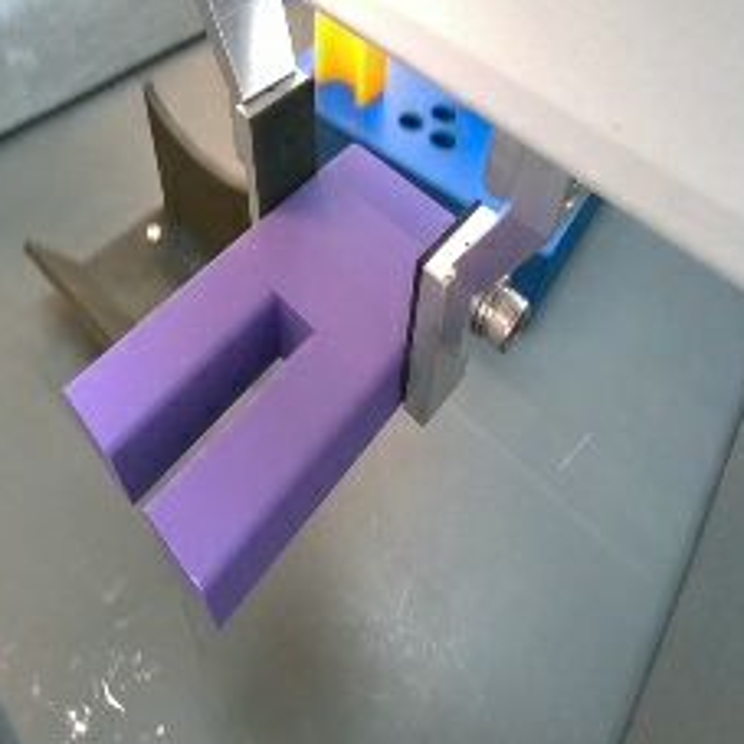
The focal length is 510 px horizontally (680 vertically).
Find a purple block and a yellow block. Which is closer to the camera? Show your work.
Purple block: pixel (322, 286), depth: about 13.8 cm
Yellow block: pixel (339, 54), depth: about 37.4 cm
Comparison: 13.8 < 37.4
Closer: purple block
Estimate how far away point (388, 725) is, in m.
0.224
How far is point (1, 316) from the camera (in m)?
0.330
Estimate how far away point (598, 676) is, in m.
0.236
